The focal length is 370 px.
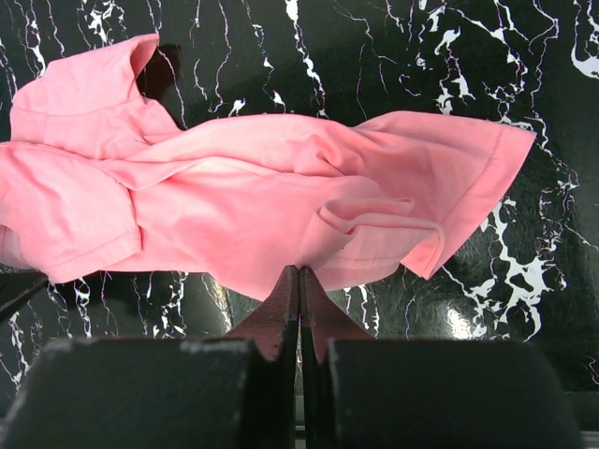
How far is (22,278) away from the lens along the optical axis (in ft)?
1.391

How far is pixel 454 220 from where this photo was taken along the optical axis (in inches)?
10.84

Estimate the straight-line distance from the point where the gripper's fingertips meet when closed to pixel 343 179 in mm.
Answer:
157

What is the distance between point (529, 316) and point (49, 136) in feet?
1.701

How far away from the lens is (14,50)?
444 mm

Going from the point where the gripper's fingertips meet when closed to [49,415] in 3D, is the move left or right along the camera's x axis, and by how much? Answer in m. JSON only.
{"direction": "left", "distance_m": 0.019}

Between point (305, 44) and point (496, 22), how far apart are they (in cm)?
15.1

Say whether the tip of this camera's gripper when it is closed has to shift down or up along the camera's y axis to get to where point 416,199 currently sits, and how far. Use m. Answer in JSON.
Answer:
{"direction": "up", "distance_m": 0.042}

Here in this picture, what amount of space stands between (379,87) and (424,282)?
6.56 inches

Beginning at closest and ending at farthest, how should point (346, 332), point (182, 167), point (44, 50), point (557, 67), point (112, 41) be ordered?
1. point (346, 332)
2. point (557, 67)
3. point (182, 167)
4. point (112, 41)
5. point (44, 50)

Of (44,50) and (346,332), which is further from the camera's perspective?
(44,50)

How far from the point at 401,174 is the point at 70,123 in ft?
1.197

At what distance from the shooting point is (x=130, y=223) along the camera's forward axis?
383 mm

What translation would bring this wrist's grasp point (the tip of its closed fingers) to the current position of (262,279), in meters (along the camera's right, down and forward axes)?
(-0.033, 0.024, 0.167)

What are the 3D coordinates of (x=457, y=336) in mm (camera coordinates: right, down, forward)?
(127, 89, 301)

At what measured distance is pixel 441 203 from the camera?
0.277 meters

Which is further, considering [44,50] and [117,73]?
[44,50]

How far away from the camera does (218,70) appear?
13.84 inches

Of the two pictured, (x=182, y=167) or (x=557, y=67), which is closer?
(x=557, y=67)

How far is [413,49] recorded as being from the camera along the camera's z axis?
29.0 cm

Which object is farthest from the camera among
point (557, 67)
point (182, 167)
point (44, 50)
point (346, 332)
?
point (44, 50)

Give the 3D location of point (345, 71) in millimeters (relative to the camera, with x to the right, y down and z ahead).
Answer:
(36, -134, 310)

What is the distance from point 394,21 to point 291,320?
0.937 ft

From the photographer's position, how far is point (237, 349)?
3.6cm

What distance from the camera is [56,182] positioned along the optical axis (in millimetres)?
408

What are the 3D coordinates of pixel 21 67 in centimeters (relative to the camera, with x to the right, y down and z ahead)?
(-34.4, -19.7, 44.3)

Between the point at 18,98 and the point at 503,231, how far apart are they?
0.528 meters
